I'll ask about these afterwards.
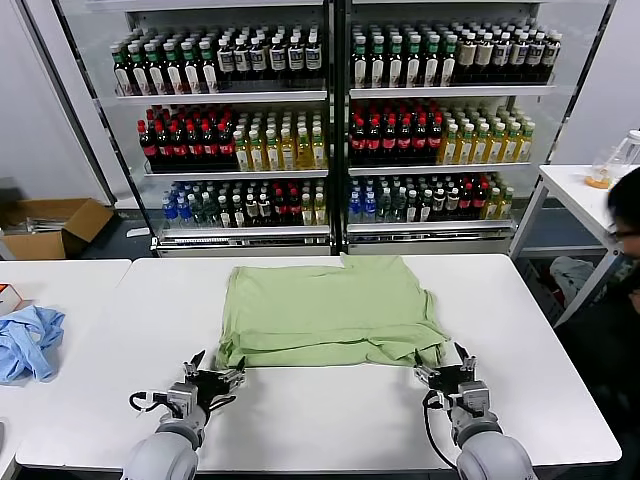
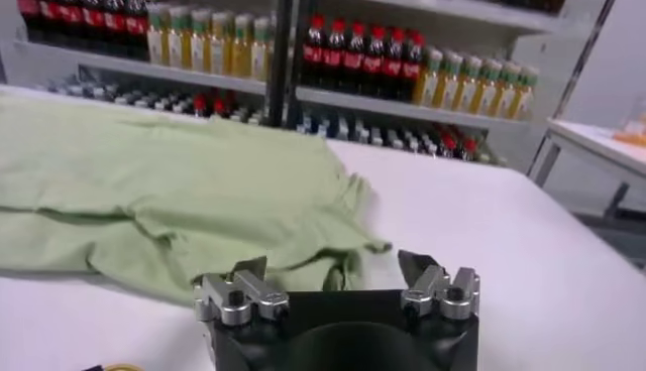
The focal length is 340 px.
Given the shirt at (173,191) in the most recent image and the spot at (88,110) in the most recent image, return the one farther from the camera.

Given the shirt at (173,191) in the most recent image and the spot at (88,110) in the most recent image, the farther one from the lens is the spot at (88,110) in the most recent image.

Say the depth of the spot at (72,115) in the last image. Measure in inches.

The spot at (72,115) in the last image appears at a camera distance of 17.8 in.

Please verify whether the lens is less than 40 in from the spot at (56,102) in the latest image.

yes

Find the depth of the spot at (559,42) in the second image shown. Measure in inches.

In camera coordinates, the spot at (559,42) in the second image shown has a depth of 45.3 in.

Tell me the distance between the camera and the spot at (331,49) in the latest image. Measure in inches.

The camera sees the spot at (331,49) in the latest image at a depth of 46.1 in.

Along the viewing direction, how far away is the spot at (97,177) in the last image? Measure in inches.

Seen from the camera, the spot at (97,177) in the last image lies at a depth of 13.2 in.

